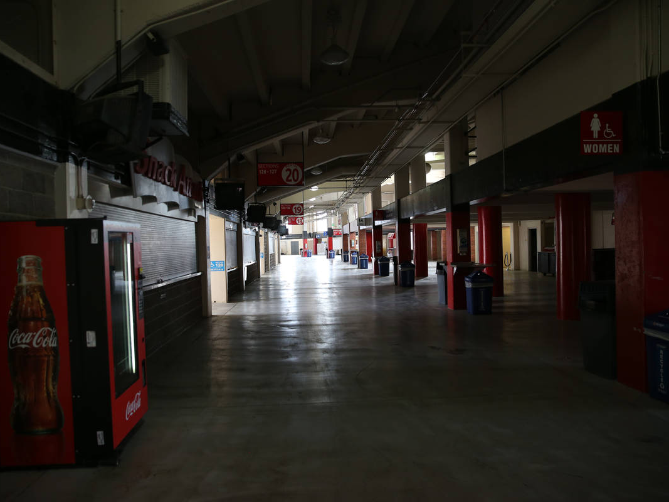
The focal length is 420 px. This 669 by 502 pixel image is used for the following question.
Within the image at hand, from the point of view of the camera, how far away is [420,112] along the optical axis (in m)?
8.89

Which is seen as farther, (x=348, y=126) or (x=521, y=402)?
(x=348, y=126)

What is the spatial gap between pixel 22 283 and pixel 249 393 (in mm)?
2492

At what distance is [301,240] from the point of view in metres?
64.1

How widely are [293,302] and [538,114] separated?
7937 millimetres

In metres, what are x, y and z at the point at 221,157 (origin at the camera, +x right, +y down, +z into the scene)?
(-2.49, -2.05, 9.20)

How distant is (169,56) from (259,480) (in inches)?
173

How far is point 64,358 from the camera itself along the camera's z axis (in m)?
3.11

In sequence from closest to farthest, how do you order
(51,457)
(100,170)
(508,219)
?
(51,457), (100,170), (508,219)

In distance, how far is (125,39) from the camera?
394cm

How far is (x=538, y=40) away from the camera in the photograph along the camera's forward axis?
555 cm

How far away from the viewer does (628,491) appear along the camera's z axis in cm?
276

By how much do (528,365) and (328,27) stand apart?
5797 millimetres

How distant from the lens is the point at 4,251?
307 cm

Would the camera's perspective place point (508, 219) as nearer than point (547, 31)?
No

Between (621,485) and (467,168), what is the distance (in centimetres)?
712

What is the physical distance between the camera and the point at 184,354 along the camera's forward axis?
6.44 metres

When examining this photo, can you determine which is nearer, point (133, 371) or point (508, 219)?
point (133, 371)

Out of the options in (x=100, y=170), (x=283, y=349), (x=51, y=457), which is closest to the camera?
(x=51, y=457)

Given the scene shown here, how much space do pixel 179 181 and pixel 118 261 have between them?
4.00 meters

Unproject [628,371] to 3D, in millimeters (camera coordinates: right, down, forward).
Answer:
(3188, 1303, 4609)

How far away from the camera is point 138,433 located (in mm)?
3667

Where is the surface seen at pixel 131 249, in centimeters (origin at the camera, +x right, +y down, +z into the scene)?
(-176, -1, 361)
